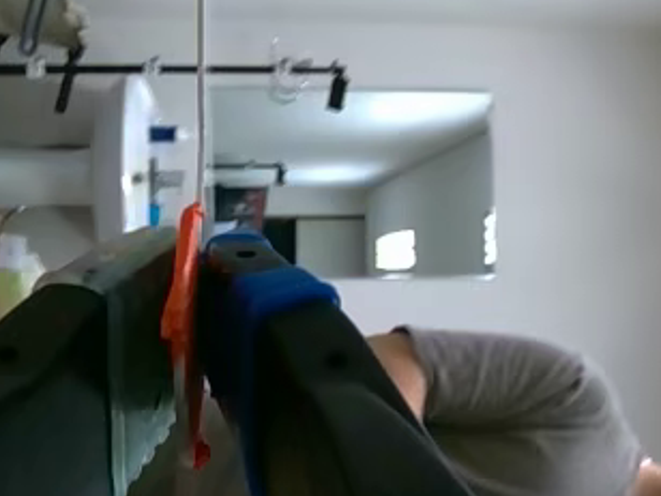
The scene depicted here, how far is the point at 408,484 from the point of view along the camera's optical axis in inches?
2.78

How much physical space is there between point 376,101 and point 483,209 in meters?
0.460

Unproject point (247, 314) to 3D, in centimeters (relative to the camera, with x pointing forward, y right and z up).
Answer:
(9.7, -1.0, -0.8)

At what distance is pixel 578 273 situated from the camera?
258.4cm

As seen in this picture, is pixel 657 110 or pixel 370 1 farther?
pixel 657 110

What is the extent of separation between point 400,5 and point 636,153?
0.861 meters

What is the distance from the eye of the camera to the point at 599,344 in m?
2.582

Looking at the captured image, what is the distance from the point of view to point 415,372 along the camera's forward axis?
0.905 m

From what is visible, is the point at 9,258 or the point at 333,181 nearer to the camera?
the point at 9,258

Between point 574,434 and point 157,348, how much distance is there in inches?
36.27

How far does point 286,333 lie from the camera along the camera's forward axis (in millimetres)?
94

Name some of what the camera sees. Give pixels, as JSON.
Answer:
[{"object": "paddle", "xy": [202, 46]}]

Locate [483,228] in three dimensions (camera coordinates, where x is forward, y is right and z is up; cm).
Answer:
(258.9, 46.2, 5.9)

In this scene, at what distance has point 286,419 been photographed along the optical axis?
91 mm

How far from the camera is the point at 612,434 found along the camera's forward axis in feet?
3.211

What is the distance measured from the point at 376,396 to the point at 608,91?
270.4cm

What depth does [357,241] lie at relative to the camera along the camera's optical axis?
272.0cm
